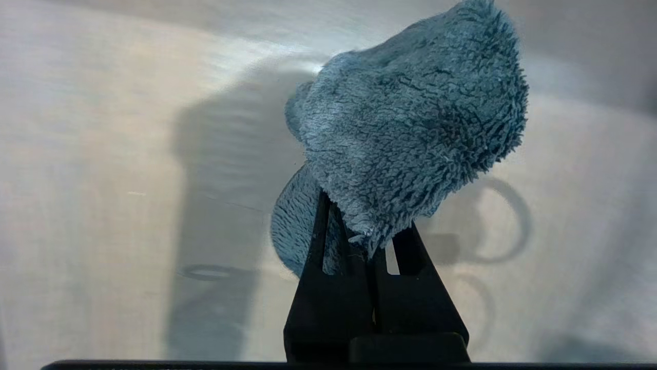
Operator: how about the spot at <223, 261>, is it farther than 0.2 m from the camera
Yes or no?
Robot: yes
Operator: Say the depth of the spot at <59, 121>.
Robot: 0.308 m
Operator: What distance is there between the spot at <560, 348> and the spot at <59, 121>?
Robot: 0.504 m
Operator: I need the actual distance from the spot at <45, 177> to the spot at <22, 42>, not the on-screen one.
Robot: 0.123 m
Operator: Could you estimate how far the spot at <528, 243> is from the camera?
Robot: 0.289 m
Operator: The spot at <615, 217> is how far from the camera?
Robot: 0.259 m
Operator: How far is the spot at <45, 177> from where the picture was taken?
Robot: 0.328 m
